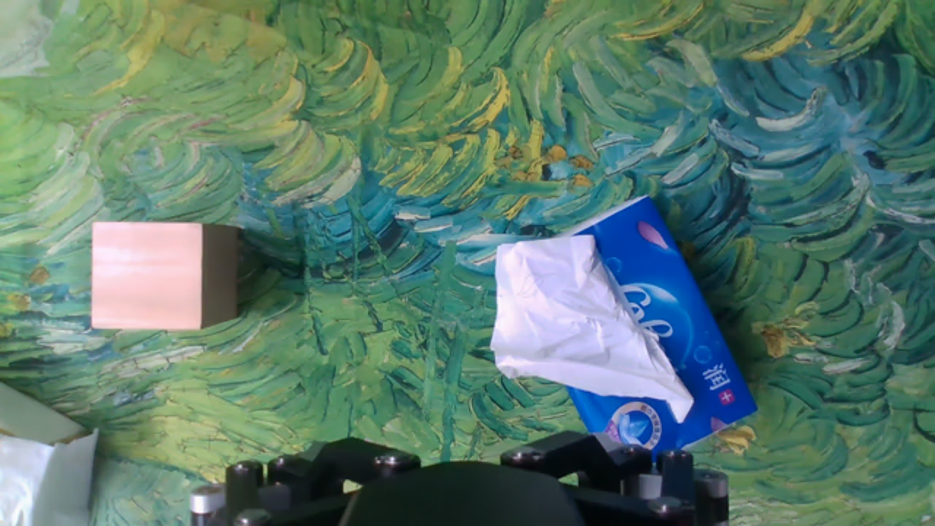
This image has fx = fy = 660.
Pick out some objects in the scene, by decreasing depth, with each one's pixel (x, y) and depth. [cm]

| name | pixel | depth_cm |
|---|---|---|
| blue tissue pack | [633, 240] | 37.9 |
| white tissue | [561, 319] | 37.1 |
| white tissue | [40, 484] | 36.5 |
| pink wooden block | [146, 275] | 36.2 |

